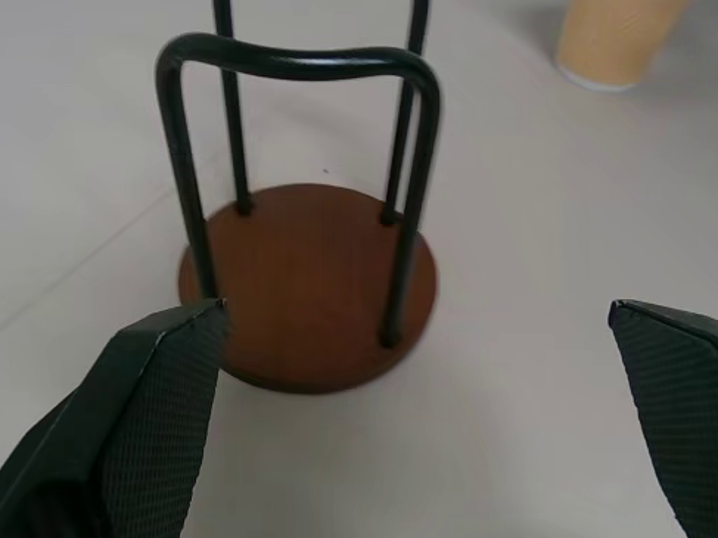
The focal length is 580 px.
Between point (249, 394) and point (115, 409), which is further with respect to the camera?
point (249, 394)

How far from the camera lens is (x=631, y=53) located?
346 millimetres

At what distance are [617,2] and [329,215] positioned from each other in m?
0.210

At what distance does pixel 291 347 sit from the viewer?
0.703ft

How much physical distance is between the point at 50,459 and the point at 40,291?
21.3 centimetres

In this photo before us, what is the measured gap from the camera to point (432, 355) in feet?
0.750

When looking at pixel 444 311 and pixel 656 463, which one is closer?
pixel 656 463

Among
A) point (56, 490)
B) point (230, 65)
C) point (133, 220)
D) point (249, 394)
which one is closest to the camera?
point (56, 490)

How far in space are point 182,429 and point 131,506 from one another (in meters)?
0.016

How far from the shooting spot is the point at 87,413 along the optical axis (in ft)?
0.211

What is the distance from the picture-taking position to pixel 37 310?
239mm

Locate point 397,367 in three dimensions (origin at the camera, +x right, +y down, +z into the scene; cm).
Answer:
(1.5, 3.8, 22.6)

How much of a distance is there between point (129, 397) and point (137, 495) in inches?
0.46

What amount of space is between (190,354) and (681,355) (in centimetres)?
7.1

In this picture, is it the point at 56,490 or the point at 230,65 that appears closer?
the point at 56,490

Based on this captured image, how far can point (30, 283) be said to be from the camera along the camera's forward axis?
247mm

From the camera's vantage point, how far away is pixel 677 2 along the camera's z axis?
0.322m

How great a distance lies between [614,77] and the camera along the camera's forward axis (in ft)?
1.179

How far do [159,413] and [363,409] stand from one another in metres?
0.146

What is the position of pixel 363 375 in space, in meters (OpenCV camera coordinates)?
(0.002, 0.038, 0.209)

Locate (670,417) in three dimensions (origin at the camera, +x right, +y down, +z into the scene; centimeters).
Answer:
(4.6, 2.2, 8.5)

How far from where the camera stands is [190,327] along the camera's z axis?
0.285ft

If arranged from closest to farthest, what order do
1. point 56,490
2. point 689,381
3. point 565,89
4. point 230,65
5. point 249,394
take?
point 56,490
point 689,381
point 230,65
point 249,394
point 565,89
